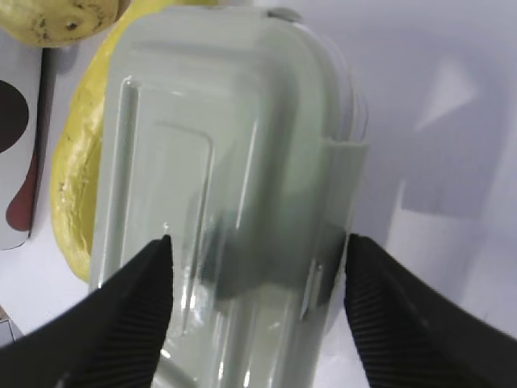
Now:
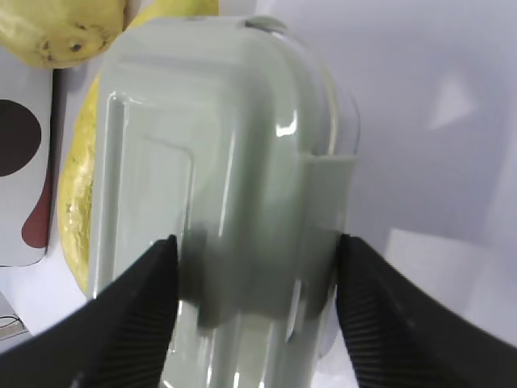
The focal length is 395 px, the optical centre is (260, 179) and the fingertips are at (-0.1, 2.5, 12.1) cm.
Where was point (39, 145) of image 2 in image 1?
[26, 126]
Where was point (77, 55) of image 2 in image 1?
[72, 34]
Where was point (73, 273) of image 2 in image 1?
[64, 254]
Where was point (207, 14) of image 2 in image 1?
[212, 4]
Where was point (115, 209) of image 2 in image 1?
[126, 192]
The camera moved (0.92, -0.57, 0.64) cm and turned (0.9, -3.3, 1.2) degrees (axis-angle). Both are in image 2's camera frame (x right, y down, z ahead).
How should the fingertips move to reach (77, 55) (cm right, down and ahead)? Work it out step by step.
Match in image 1: (72, 34)
Lens distortion: small
Without the rotation = (72, 34) rotated by (-0.9, 3.3, -1.2) degrees = (97, 48)
Disparity in x = 97 − 77 = 20 px
Pixels from centre = 97 − 260 = -163 px
Depth = (focal length × move right − pixels from centre × move ahead) / disparity = (395 × 0.92 − (-163) × 0.64) / 20 = (363.4 − (-104.32)) / 20 = 467.72 / 20 = 23.4 cm
Right of the camera = (x − centre x) × depth / focal length = (77 − 260) × 23.4 / 395 = -10.8 cm
Down from the camera = (y − centre y) × depth / focal length = (55 − 179) × 23.4 / 395 = -7.3 cm
Offset = (right, down, depth) − fingertips = (-10.8, -7.3, 23.4) − (-0.1, 2.5, 12.1) = (-10.7, -9.8, 11.3) cm
If I closed now, would that point be between the fingertips? no
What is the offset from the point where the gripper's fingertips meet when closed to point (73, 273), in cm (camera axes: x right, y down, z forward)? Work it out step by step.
Match in image 1: (64, 254)
Lens distortion: small
Without the rotation = (64, 254) rotated by (-0.9, 3.3, -1.2) degrees = (93, 262)
Disparity in x = 93 − 73 = 20 px
Pixels from centre = 93 − 260 = -167 px
Depth = (focal length × move right − pixels from centre × move ahead) / disparity = (395 × 0.92 − (-167) × 0.64) / 20 = (363.4 − (-106.88)) / 20 = 470.28 / 20 = 23.5 cm
Right of the camera ≈ -11.0 cm
Down from the camera ≈ 5.5 cm
Offset = (right, down, depth) − fingertips = (-11.0, 5.5, 23.5) − (-0.1, 2.5, 12.1) = (-10.9, 3.0, 11.4) cm
If I closed now, would that point be between the fingertips? no
